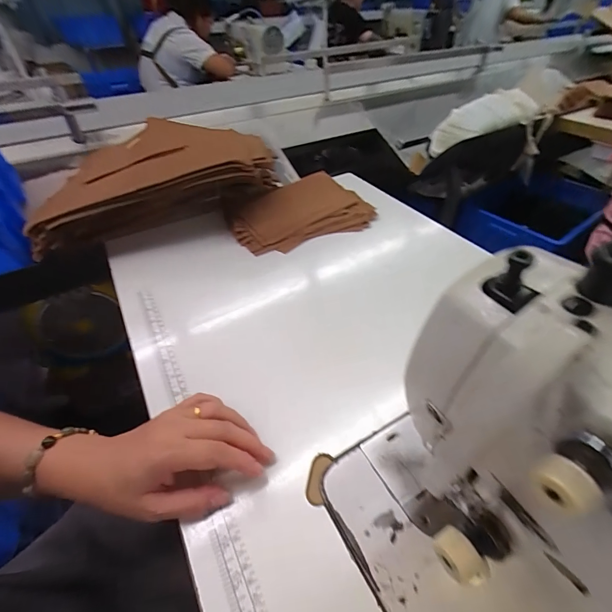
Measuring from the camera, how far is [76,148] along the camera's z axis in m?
0.780

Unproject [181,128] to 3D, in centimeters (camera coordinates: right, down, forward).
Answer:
(-24.3, -34.6, 63.6)

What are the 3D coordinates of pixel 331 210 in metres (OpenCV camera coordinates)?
(0.046, -0.175, 0.598)

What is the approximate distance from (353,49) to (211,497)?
1.743 m

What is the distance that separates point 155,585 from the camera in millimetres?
351

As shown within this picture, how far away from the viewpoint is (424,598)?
23.5 cm

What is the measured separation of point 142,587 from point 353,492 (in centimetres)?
26.3

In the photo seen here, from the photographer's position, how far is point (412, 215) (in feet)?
1.949

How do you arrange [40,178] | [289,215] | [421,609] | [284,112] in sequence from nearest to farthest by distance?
1. [421,609]
2. [289,215]
3. [40,178]
4. [284,112]

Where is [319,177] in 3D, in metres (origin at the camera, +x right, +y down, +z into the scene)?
(0.027, -0.255, 0.649)

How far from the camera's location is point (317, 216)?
0.589 meters

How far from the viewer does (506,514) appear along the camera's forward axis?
151mm

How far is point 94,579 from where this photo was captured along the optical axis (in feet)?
1.129

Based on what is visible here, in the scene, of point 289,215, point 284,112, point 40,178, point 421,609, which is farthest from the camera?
point 284,112

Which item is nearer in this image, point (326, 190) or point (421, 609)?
point (421, 609)

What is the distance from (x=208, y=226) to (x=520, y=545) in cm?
64.7

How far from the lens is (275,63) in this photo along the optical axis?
1.370 m

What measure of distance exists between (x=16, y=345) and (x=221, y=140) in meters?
0.648

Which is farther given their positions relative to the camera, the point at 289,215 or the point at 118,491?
the point at 289,215

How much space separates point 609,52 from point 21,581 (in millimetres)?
2697

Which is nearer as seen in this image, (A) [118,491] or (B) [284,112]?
(A) [118,491]

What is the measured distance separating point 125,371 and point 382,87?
119.8cm

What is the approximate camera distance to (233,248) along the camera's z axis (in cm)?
55.5
